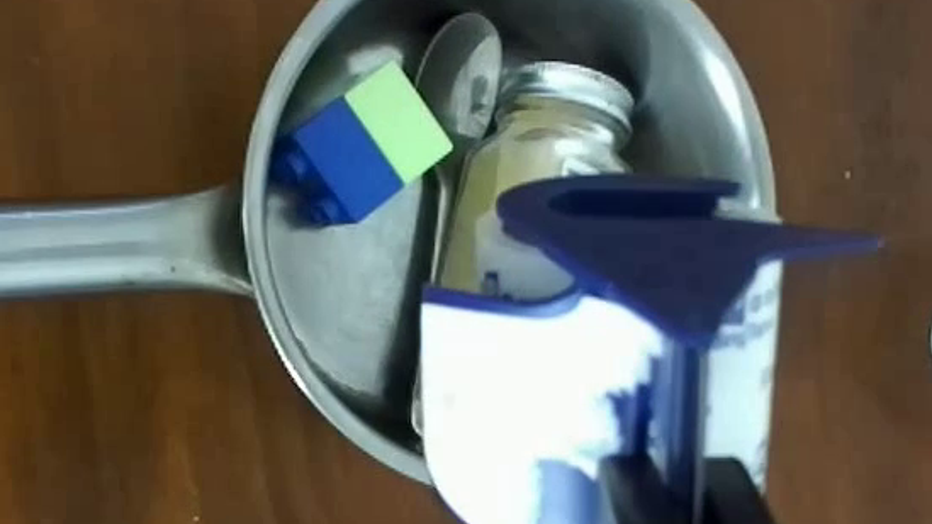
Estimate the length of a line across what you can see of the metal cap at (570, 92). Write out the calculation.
True size ≈ 3.9 cm
Endpoints: (505, 79), (631, 106)
Size in pixels = √((631 − 505)² + (106 − 79)²) = 129 px
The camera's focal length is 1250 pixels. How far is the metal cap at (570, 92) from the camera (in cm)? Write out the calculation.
Distance = focal length × true size / size in pixels = 1250 × 3.9 / 129 = 37.8 cm
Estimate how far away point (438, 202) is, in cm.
38.9
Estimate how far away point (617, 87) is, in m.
0.37
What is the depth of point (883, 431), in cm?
48.0
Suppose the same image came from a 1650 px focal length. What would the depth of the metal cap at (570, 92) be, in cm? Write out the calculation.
Distance = focal length × true size / size in pixels = 1650 × 3.9 / 129 = 49.9 cm
